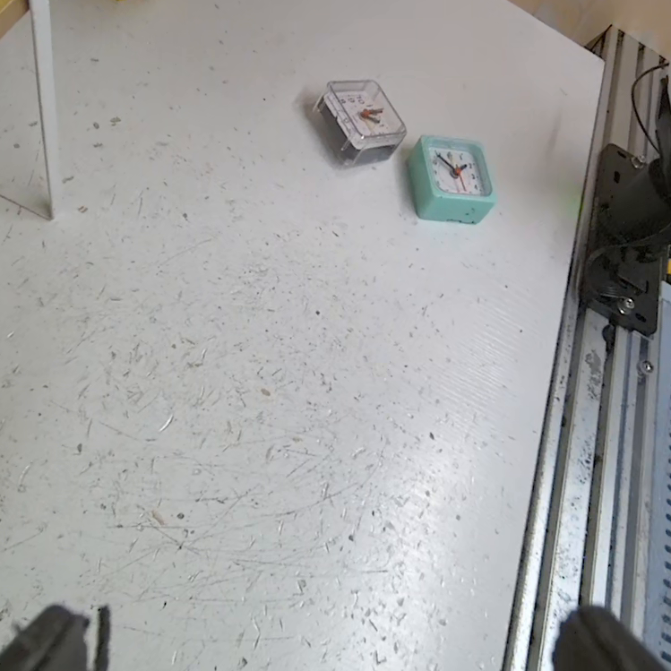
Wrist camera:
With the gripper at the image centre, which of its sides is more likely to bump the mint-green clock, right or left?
right
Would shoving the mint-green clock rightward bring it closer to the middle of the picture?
no
